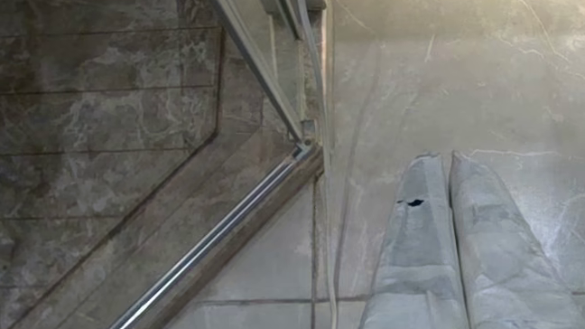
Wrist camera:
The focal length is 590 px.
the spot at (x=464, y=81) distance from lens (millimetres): 736
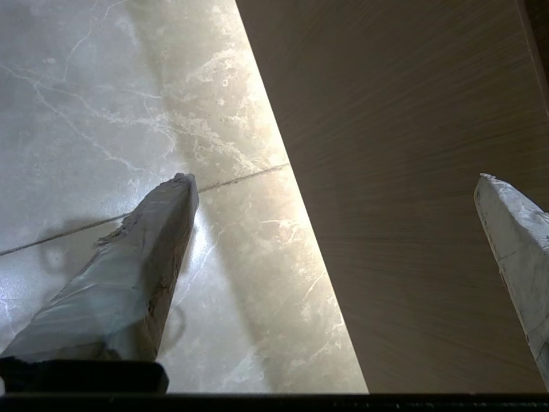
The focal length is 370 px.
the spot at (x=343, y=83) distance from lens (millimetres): 276
